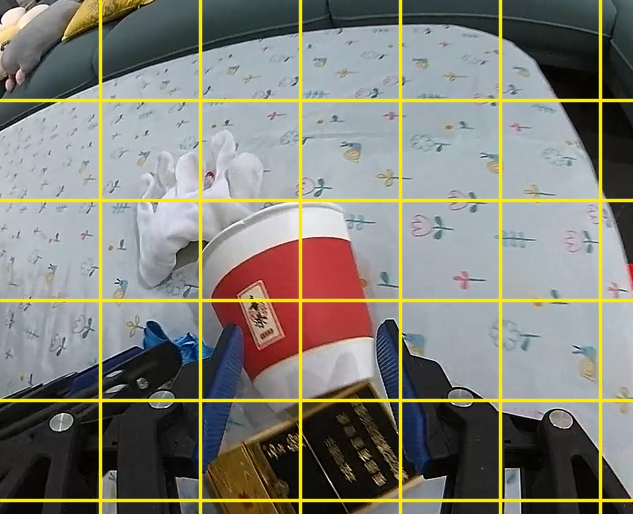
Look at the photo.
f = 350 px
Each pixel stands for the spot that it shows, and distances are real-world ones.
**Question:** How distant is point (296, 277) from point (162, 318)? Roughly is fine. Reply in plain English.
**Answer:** ~11 cm

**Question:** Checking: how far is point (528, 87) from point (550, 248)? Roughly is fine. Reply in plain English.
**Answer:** They're about 16 cm apart.

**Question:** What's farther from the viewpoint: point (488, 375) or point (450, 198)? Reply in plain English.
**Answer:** That's point (450, 198).

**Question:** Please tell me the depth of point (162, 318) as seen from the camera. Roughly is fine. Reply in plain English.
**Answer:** Its depth is about 20 cm.

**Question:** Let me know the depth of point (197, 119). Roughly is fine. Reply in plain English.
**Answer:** Roughly 30 cm from the viewpoint.

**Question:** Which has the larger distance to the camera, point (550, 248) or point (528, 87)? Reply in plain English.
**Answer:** Farther: point (528, 87)

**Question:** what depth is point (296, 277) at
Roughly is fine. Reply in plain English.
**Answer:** 15 cm, roughly.

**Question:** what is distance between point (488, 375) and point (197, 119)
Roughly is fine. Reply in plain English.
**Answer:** About 31 cm, straight-line.

